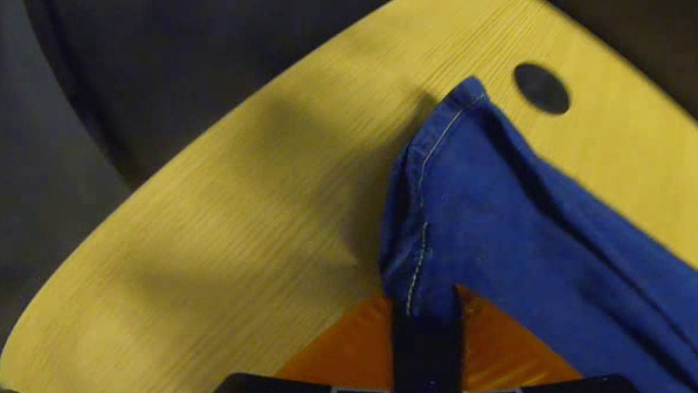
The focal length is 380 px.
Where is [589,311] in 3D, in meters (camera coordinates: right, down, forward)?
(0.127, 0.081, 0.170)

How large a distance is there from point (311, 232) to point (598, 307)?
0.534 feet

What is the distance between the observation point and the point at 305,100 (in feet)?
0.678

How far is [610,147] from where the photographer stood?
0.744 ft

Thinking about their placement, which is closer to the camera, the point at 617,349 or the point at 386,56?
the point at 617,349

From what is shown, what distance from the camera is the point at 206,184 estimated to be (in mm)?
178

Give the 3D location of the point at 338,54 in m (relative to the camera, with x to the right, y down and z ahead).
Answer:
(-0.009, -0.101, 0.223)

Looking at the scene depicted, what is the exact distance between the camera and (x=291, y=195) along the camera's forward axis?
0.183 meters

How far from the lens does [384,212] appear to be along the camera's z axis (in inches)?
7.03

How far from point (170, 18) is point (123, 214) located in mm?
273

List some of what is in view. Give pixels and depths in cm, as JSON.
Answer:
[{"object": "jeans", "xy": [526, 236], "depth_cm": 18.2}]

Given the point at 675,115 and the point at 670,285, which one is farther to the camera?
the point at 675,115

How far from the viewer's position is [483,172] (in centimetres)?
19.2

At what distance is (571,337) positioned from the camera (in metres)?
0.163

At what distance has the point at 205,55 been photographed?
36.0 cm

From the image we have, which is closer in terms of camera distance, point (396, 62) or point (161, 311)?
point (161, 311)

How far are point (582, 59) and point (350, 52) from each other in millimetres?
207

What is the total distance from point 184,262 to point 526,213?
0.574 ft
